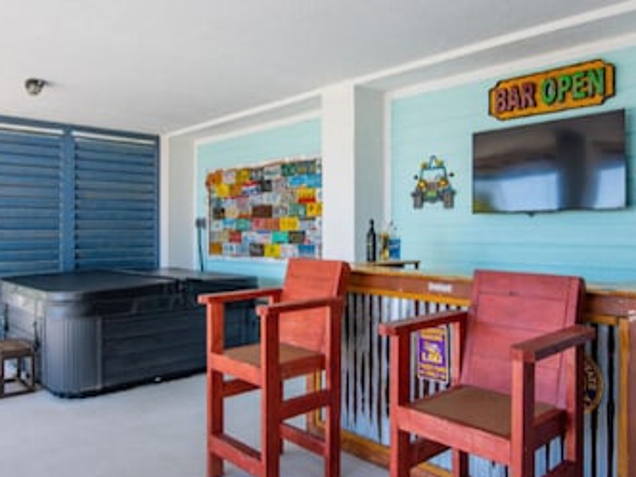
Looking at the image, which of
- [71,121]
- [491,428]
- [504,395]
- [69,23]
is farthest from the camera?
[71,121]

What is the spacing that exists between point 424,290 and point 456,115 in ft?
6.23

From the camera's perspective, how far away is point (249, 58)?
3888mm

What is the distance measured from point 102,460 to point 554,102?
3.44m

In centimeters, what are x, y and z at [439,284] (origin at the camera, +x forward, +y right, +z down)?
(266, 58, 22)

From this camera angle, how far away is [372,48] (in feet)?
12.1

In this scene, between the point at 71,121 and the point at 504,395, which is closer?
the point at 504,395

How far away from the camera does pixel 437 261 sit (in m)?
4.27

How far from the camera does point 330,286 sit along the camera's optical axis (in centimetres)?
291

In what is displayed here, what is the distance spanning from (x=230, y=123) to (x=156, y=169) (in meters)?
1.40

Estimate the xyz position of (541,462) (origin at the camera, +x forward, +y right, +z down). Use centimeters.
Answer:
(236, 94, 94)

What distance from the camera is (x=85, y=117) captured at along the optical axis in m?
5.86

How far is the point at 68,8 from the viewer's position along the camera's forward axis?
3.00 metres

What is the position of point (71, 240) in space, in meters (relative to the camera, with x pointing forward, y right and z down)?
(6.12, -2.74, 0.02)

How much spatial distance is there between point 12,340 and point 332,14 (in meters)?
3.79

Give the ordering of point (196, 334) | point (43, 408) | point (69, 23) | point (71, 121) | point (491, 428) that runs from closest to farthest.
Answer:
point (491, 428), point (69, 23), point (43, 408), point (196, 334), point (71, 121)

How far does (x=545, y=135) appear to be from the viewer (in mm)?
3536

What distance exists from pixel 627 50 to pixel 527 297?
6.68 ft

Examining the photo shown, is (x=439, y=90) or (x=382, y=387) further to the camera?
(x=439, y=90)

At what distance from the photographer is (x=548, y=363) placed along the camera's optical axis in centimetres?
205

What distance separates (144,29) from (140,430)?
2473 millimetres

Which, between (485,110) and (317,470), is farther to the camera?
(485,110)

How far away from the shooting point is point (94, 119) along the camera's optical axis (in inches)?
235
